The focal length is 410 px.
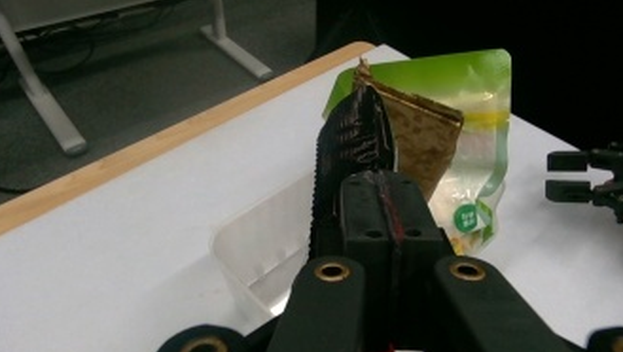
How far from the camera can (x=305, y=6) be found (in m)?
2.244

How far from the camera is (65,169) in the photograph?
4.455 feet

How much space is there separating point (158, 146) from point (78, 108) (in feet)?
4.149

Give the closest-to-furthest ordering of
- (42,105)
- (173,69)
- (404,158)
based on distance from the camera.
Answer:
(404,158), (42,105), (173,69)

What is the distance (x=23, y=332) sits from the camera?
1.124 ft

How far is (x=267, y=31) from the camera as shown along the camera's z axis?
203.9 centimetres

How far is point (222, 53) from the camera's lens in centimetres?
186.4

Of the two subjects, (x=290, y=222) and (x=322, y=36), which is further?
(x=322, y=36)

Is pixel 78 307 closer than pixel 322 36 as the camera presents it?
Yes

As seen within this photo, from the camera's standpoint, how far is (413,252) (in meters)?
0.079

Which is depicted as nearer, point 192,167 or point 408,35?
point 192,167

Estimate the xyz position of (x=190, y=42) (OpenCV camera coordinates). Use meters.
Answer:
(-0.548, -0.608, 1.914)

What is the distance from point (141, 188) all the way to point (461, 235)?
32.9 centimetres

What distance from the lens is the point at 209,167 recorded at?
476mm

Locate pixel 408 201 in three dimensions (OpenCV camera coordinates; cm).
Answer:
(2.3, 0.6, 9.5)

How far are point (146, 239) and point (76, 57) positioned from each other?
5.589ft

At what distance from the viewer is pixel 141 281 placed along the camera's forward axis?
0.377 m

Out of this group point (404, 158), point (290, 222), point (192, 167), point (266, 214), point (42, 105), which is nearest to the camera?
point (404, 158)

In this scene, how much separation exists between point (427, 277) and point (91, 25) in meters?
2.269

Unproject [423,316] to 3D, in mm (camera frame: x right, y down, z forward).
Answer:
(22, 28, 79)

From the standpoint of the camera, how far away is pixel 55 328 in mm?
346

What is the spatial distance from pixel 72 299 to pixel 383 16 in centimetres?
139.7

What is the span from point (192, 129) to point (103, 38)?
166.5 centimetres
